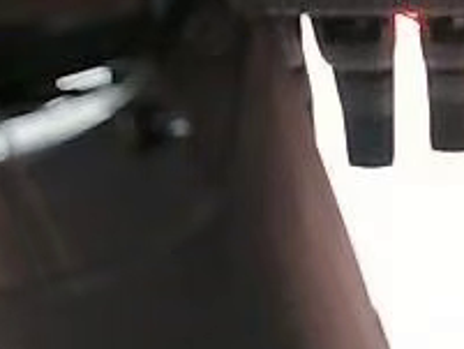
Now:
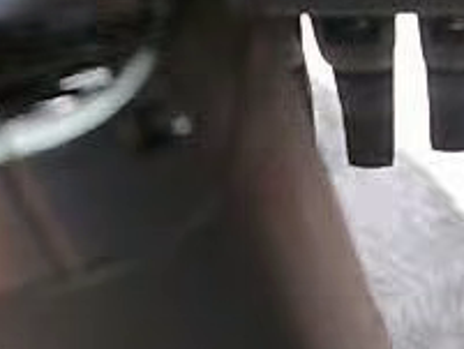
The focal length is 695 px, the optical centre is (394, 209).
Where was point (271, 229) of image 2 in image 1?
on the gripper
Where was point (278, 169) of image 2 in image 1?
on the gripper
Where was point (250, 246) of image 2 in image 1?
on the gripper
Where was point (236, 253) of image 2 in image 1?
on the gripper
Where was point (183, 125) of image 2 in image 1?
on the gripper
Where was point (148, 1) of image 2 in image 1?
on the gripper
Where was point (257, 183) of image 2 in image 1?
on the gripper
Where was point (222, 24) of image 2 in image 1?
on the gripper
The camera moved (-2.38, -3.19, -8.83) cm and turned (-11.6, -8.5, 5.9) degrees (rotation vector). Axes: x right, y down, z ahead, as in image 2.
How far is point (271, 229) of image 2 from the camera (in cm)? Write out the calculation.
Match in image 1: it moves with the camera, so can't triangulate
Estimated depth ≈ 6.6 cm
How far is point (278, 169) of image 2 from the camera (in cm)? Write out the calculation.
Match in image 1: it moves with the camera, so can't triangulate
Estimated depth ≈ 6.7 cm
